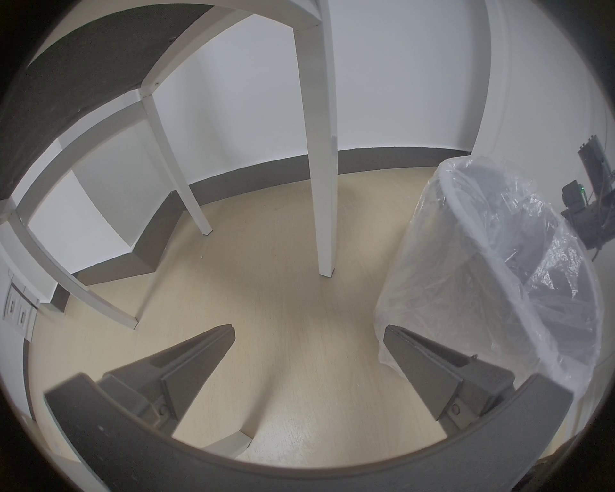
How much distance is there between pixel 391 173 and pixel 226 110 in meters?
0.609

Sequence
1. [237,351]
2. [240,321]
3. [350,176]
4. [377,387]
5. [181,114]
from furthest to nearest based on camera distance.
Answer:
[350,176] → [181,114] → [240,321] → [237,351] → [377,387]

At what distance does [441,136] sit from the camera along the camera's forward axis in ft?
1.656

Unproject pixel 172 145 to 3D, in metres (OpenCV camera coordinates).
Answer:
(-0.431, -0.323, 0.383)

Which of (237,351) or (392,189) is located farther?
(392,189)

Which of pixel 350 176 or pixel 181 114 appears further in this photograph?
pixel 350 176

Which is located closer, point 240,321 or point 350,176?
point 240,321

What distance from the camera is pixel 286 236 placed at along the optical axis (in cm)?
40.9

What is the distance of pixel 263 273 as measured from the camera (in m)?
0.346

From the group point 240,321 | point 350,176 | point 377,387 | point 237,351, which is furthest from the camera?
point 350,176

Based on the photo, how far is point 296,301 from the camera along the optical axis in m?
0.298

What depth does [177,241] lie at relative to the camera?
444mm

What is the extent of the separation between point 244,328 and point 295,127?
554mm

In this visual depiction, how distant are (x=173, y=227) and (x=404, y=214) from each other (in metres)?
0.756

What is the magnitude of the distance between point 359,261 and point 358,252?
23 millimetres

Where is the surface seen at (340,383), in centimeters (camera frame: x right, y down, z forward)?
(4.9, 20.6, 20.1)

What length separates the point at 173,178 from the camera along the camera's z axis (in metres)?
0.298

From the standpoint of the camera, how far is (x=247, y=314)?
28.9 cm

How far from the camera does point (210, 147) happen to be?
42.9 cm

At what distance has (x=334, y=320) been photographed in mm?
269

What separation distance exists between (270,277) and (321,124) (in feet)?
0.942

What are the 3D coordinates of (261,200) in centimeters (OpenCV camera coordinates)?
(-15.0, -15.0, 52.6)

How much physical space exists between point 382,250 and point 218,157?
0.559 meters
